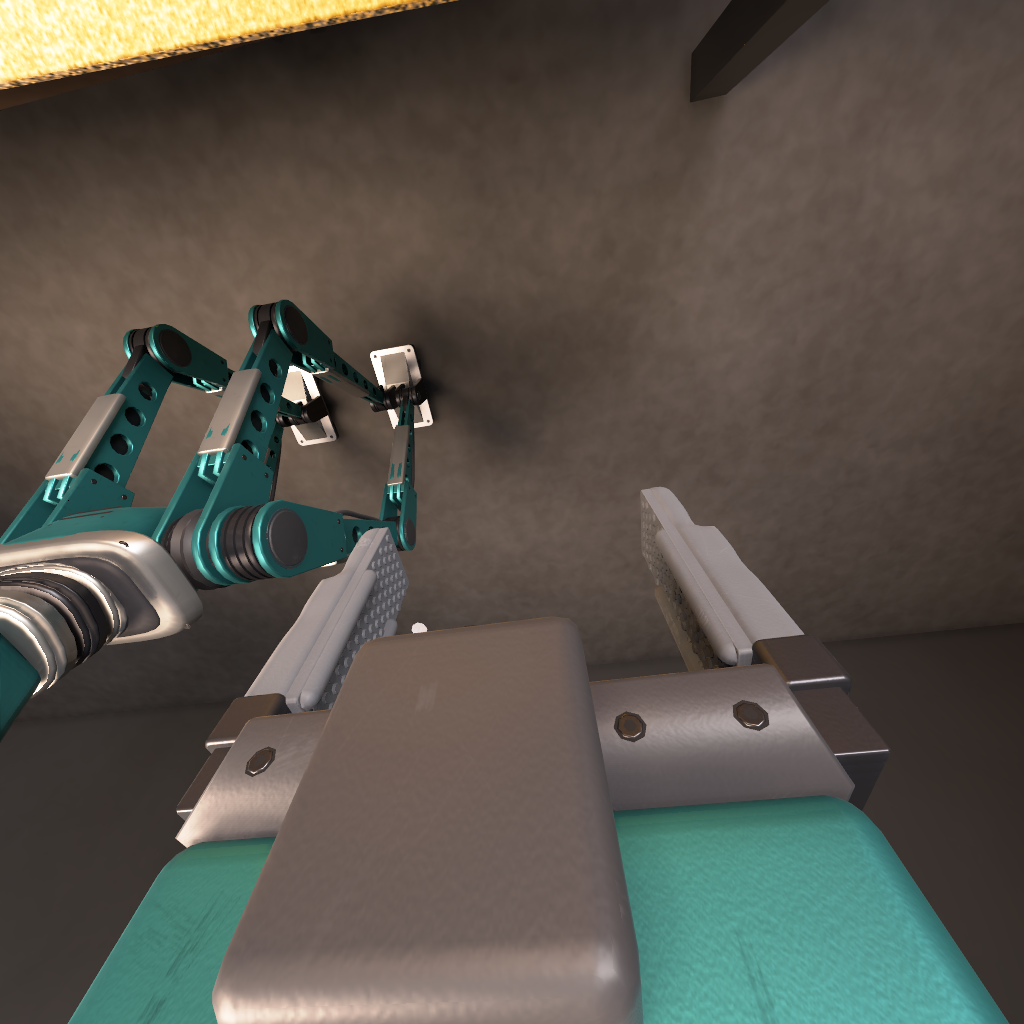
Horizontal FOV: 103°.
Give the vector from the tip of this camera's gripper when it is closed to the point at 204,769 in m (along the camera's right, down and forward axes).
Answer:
(-0.062, 0.040, -0.079)

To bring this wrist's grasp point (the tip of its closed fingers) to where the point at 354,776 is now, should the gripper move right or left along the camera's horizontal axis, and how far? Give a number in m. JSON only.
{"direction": "left", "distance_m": 0.018}

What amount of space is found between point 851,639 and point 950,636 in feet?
1.037

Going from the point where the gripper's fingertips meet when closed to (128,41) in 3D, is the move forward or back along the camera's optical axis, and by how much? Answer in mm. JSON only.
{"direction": "forward", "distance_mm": 111}

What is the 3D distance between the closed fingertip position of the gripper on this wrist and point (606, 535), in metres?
1.179

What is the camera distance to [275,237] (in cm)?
91.5

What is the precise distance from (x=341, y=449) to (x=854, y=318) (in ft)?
4.478

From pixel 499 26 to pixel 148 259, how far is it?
0.901 meters

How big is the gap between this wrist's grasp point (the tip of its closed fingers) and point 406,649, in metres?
0.105

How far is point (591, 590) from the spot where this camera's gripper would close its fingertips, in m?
1.308

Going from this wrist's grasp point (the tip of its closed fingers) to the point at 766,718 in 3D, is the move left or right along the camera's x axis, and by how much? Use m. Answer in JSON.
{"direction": "right", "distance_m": 0.036}

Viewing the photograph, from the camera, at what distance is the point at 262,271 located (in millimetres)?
949

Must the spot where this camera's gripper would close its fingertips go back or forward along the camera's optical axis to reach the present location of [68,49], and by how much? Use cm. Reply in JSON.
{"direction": "forward", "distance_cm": 11.3}

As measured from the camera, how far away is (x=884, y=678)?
1.360 m

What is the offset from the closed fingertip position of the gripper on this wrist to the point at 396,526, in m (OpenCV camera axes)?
(-0.224, 0.017, 0.618)

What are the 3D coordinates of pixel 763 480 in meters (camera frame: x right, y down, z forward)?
(0.743, -0.093, 1.193)

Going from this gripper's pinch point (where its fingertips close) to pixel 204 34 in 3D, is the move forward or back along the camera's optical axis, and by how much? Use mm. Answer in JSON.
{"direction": "forward", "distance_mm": 109}

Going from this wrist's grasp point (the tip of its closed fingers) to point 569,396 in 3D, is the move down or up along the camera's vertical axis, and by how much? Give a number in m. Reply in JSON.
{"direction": "up", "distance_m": 0.319}

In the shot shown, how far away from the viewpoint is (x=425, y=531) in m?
1.299

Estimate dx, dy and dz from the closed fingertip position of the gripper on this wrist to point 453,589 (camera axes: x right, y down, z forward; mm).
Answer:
(-207, 261, 1259)
